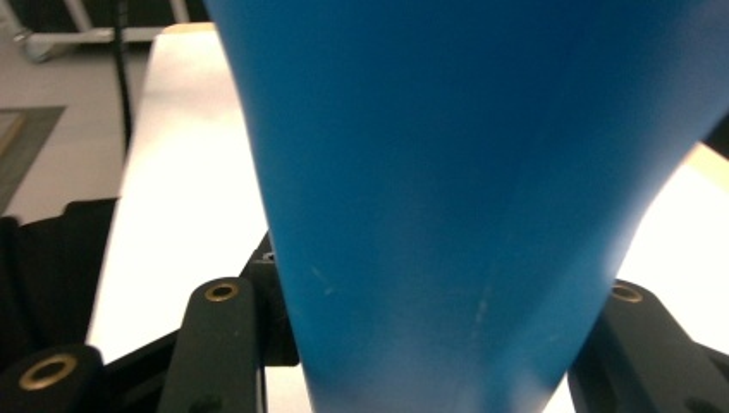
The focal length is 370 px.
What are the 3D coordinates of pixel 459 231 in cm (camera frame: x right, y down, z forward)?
(1.2, 0.3, 4.6)

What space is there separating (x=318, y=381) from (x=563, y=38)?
0.234 feet

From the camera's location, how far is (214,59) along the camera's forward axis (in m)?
0.437

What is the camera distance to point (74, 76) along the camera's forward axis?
1502mm

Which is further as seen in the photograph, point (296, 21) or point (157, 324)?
point (157, 324)

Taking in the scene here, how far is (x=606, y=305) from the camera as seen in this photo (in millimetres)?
72

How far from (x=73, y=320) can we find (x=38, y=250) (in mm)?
76

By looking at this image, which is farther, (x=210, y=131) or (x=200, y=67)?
(x=200, y=67)

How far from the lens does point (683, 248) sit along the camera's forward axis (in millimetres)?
280

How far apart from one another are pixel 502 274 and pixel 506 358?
0.021m

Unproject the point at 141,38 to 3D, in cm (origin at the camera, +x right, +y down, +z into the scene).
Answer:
(-92.6, -70.7, 155.1)

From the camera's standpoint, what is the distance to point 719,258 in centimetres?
27.5

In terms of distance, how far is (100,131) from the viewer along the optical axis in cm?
127.3

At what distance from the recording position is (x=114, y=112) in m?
1.350

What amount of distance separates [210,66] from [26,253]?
260mm

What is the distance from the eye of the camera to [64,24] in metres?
1.415

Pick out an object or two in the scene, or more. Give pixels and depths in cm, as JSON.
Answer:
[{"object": "blue bottle", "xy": [447, 172], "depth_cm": 4.2}]

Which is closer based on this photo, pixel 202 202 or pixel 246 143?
pixel 202 202
